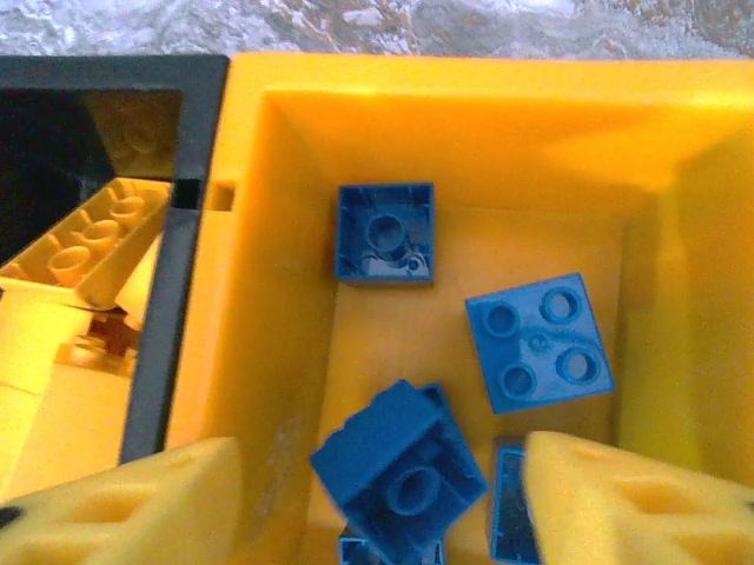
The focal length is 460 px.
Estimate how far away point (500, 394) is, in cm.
12.1
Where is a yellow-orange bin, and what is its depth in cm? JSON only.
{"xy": [608, 171], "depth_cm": 11.8}
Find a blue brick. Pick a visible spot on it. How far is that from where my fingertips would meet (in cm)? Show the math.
Where the fingertips would meet: at (383, 457), depth: about 9.3 cm
Blue brick: at (540, 350), depth: about 11.9 cm
Forward = object depth - fingertip depth = 11.9 - 9.3 = 2.6 cm
Right of the fingertips: about 4.1 cm
Down from the fingertips: about -1.8 cm
Straight-line distance = sqrt(forward^2 + right^2 + down^2) = sqrt(2.6^2 + 4.1^2 + (-1.8)^2) = 5.2 cm
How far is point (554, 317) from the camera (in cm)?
11.9
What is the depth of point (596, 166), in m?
0.116
